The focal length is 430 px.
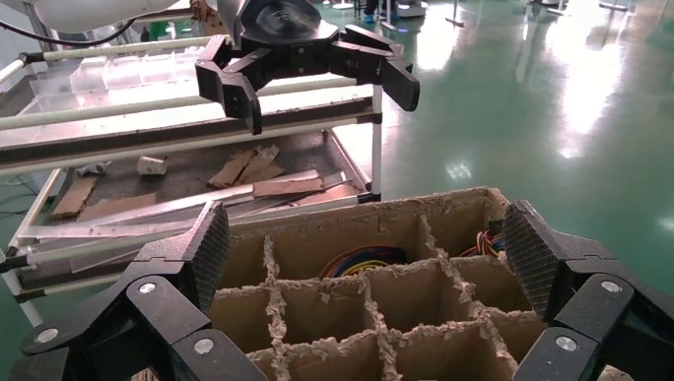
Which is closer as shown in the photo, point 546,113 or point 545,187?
point 545,187

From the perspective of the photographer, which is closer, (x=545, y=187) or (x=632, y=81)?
(x=545, y=187)

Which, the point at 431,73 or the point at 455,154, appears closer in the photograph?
the point at 455,154

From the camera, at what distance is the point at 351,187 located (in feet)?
4.936

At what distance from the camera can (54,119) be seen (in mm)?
989

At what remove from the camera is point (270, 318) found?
393 mm

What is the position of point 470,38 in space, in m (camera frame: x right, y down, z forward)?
(1.548, -1.760, 4.965)

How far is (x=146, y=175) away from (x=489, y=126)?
7.406 ft

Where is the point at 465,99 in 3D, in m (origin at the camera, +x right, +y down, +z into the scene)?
(1.017, -0.717, 3.395)

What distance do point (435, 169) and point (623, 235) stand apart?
0.990 meters

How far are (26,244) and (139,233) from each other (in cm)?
33.7

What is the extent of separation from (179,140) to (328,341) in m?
0.862

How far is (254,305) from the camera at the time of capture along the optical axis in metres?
0.427

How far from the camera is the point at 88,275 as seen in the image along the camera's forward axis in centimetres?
122.5

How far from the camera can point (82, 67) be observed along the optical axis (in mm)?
1411

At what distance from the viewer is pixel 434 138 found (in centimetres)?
285.4

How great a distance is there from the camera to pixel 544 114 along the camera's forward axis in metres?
3.089

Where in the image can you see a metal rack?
[162,135]
